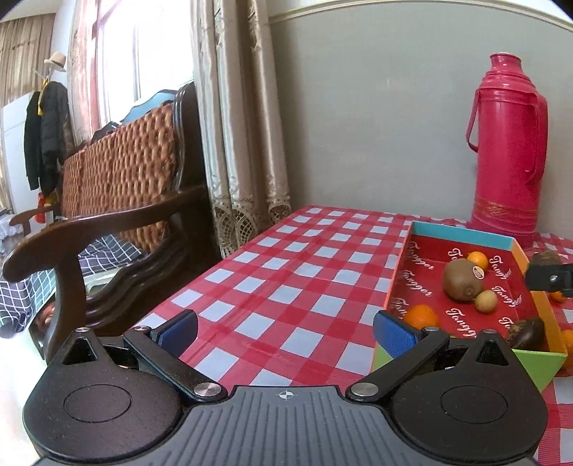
Between pixel column 481, row 286 and pixel column 197, row 261, which is nearer the lens?
Pixel column 481, row 286
Give me the range from the camera to pixel column 359, row 115.
560 millimetres
Say whether pixel column 160, row 97 is located less than 530 millimetres from the camera that shot this. Write 1 for yes and 0 for no.
0
What depth does the camera see pixel column 271, row 362 at?
225 millimetres
What is the distance between the camera and pixel column 457, row 278?
256 millimetres
What distance is pixel column 197, row 61 from the camera at?
561 millimetres
